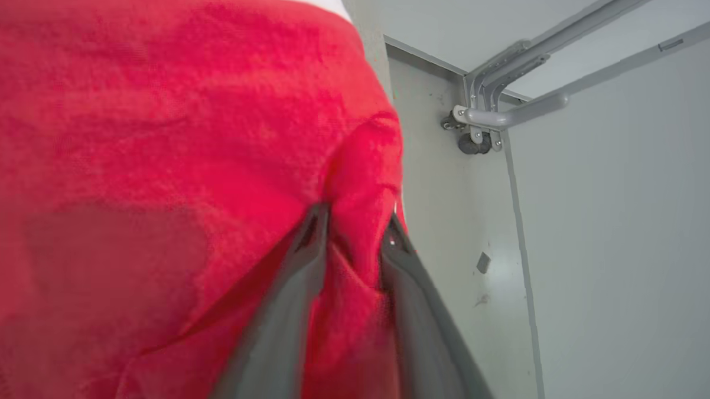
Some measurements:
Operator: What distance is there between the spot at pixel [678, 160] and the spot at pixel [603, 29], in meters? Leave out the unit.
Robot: 0.320
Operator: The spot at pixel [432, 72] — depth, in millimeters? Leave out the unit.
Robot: 751
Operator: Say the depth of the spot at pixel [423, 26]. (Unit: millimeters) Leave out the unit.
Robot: 607
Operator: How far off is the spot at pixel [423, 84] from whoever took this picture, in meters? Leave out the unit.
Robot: 0.733
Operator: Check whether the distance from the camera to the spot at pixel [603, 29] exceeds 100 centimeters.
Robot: Nope
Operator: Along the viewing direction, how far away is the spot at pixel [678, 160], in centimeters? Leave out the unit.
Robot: 49.5
